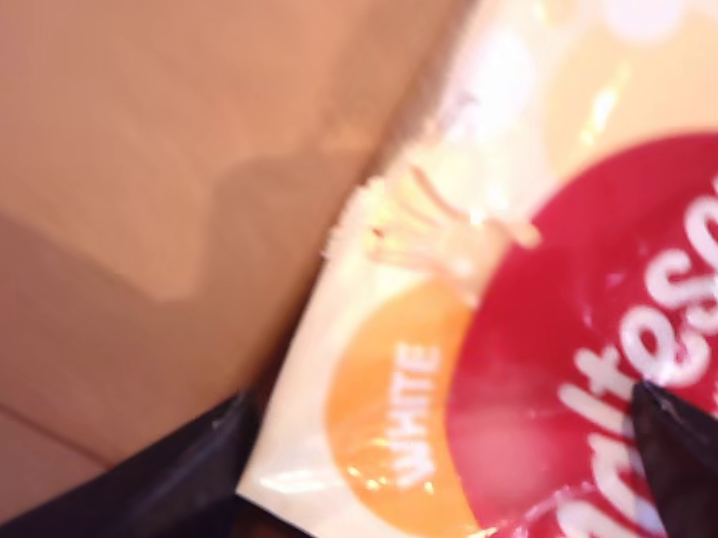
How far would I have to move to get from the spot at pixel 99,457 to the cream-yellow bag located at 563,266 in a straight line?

about 3.8in

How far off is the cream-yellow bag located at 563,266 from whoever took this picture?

about 4.7in

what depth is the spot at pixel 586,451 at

about 4.8in

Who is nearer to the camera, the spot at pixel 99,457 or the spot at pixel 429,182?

the spot at pixel 429,182

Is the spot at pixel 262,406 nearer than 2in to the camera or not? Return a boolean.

false

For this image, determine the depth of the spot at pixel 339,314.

about 4.8in

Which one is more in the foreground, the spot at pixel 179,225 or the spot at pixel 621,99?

the spot at pixel 621,99

